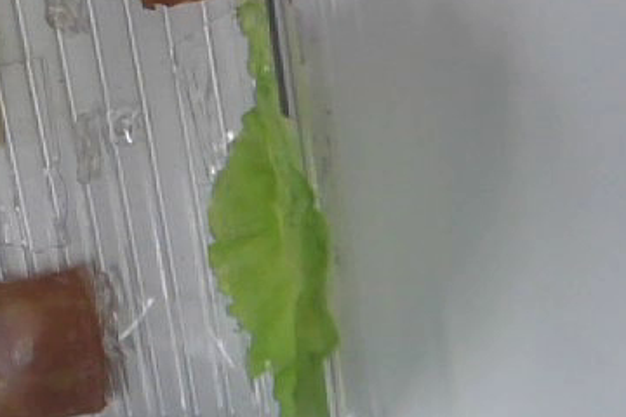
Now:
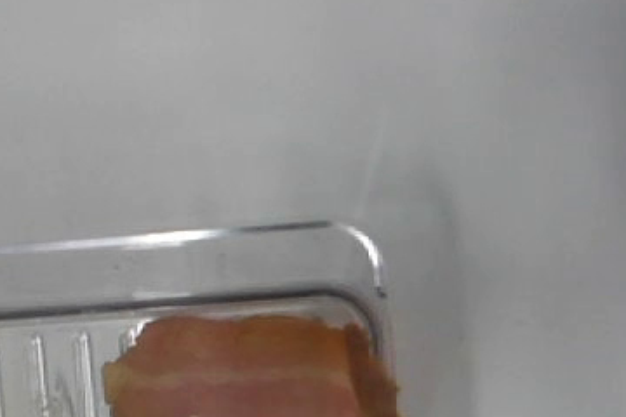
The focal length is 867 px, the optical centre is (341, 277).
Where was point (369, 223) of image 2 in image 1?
out of view
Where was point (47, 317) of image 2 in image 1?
out of view
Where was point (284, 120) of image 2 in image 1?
out of view
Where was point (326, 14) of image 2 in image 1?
out of view
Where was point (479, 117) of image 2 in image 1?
out of view
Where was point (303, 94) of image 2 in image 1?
out of view
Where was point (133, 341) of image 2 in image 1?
out of view
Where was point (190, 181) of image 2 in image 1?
out of view
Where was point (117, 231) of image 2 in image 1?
out of view
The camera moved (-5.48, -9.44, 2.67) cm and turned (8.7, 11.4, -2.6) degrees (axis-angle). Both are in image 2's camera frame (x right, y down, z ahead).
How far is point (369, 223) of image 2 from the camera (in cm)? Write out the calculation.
Match in image 1: out of view, so can't triangulate
Depth ≈ 18.7 cm
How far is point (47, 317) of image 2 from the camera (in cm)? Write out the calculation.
Match in image 1: out of view, so can't triangulate
Depth ≈ 19.6 cm
